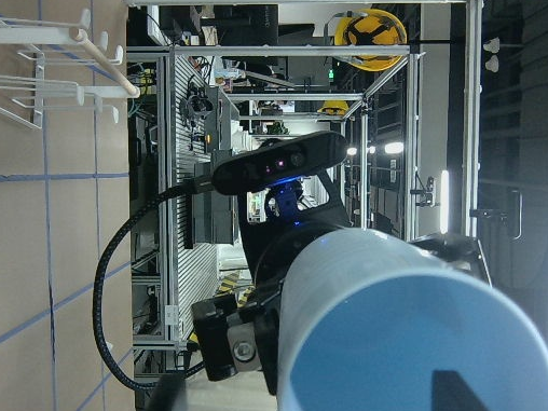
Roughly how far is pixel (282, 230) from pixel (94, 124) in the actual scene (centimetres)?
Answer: The distance is about 92.5 cm.
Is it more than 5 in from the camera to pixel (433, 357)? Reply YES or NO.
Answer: YES
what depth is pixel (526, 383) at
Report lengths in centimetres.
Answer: It's about 17.5 cm away.
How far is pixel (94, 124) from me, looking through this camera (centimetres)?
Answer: 111.1 cm or so.
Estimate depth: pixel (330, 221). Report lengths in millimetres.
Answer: I'd estimate 296 mm.
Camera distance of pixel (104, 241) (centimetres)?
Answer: It's 117.5 cm away.
